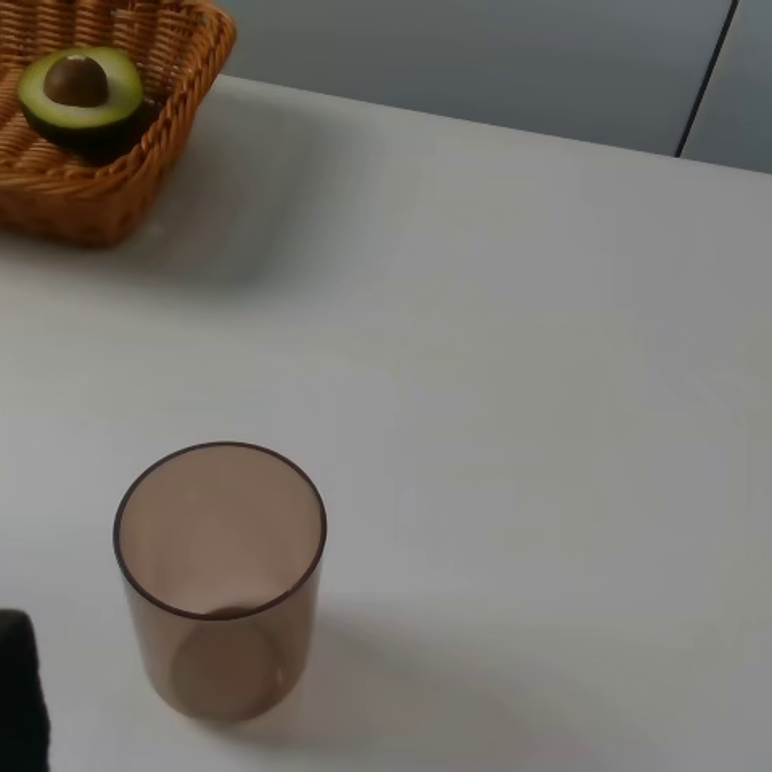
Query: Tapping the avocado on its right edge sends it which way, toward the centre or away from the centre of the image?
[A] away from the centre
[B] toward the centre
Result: [A]
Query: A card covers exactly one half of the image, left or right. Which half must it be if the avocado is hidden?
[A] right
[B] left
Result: [B]
